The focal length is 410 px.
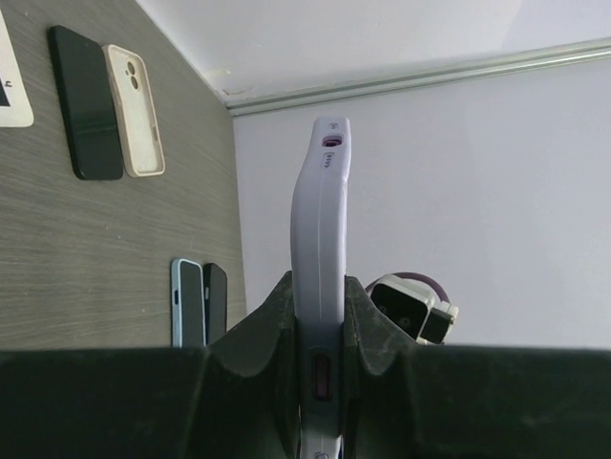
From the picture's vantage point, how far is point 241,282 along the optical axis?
0.84 m

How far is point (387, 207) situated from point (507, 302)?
306mm

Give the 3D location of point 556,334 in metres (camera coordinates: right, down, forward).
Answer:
(0.492, 0.205, 0.778)

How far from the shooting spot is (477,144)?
853 mm

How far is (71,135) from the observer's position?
1.325 ft

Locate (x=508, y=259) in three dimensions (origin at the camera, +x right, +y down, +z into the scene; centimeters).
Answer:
(41.2, 6.1, 81.2)

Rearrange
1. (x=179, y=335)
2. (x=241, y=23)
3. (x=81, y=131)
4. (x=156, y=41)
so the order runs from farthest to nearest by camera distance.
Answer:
(x=241, y=23) → (x=156, y=41) → (x=179, y=335) → (x=81, y=131)

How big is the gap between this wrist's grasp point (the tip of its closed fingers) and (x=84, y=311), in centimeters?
33.1

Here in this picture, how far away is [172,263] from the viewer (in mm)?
570

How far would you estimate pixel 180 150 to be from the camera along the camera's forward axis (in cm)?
64.6

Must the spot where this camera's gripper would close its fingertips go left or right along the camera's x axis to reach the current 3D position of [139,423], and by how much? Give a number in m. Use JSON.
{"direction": "left", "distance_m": 0.017}

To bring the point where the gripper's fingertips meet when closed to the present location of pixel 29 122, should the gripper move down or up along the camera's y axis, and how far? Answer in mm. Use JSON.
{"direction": "up", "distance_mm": 109}

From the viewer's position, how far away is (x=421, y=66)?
860 millimetres

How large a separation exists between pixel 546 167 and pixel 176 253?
0.74 metres

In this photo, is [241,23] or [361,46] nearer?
[241,23]

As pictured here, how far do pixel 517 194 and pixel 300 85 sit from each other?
20.14 inches

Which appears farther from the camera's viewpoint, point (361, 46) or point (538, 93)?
point (538, 93)

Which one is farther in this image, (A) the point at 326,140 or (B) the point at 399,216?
(B) the point at 399,216

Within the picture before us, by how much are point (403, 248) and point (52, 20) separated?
2.208 ft

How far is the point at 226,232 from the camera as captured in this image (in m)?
0.80

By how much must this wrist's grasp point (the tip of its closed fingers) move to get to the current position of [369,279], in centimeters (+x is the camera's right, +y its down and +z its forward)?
(13.0, 8.5, 69.9)

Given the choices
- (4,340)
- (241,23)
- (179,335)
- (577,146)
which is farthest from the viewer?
(577,146)

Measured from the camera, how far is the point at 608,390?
0.101ft

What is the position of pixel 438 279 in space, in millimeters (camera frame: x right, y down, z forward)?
(273, 102, 828)

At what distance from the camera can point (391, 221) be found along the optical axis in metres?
0.86

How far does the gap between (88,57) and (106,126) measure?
7.1 cm

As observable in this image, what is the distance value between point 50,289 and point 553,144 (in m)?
0.90
